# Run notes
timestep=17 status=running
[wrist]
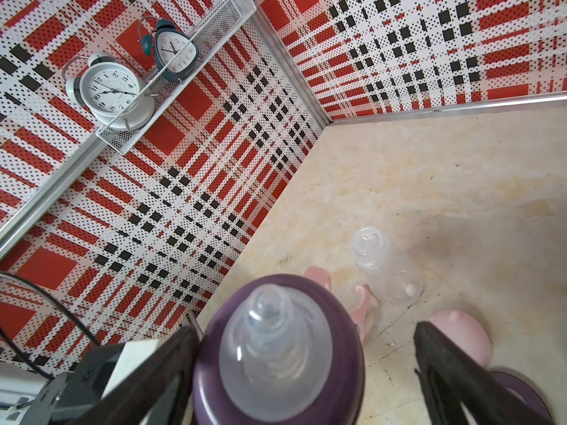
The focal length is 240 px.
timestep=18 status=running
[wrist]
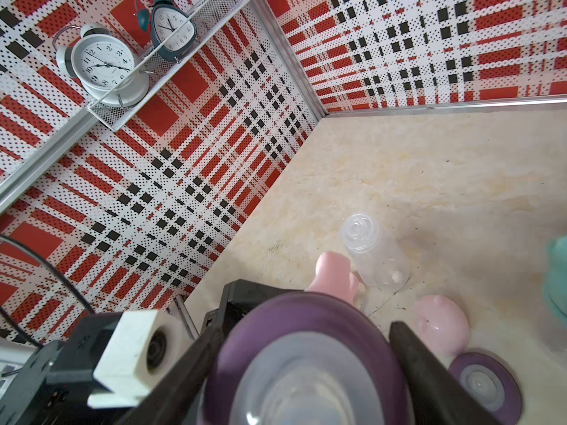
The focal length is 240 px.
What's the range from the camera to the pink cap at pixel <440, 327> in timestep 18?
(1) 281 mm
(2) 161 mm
1

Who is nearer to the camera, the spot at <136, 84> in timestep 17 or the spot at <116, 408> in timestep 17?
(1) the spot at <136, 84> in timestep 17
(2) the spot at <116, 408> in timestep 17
2

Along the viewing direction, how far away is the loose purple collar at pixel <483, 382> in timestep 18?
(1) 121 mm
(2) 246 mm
2

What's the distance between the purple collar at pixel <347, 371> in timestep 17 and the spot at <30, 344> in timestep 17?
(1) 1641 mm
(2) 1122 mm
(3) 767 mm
3

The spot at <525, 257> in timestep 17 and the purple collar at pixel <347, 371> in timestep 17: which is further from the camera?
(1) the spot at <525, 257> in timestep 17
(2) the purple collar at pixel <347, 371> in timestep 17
1

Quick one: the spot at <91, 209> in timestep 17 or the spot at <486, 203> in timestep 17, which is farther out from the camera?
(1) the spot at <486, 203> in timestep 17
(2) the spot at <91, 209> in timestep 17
2

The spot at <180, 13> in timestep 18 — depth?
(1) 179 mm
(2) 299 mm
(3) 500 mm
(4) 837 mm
3

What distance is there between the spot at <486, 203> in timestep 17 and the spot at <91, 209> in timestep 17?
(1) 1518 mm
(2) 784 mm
2

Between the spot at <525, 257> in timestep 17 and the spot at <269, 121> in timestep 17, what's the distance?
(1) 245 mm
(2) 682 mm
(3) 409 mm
2

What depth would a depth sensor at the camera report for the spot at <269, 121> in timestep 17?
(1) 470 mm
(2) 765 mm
2

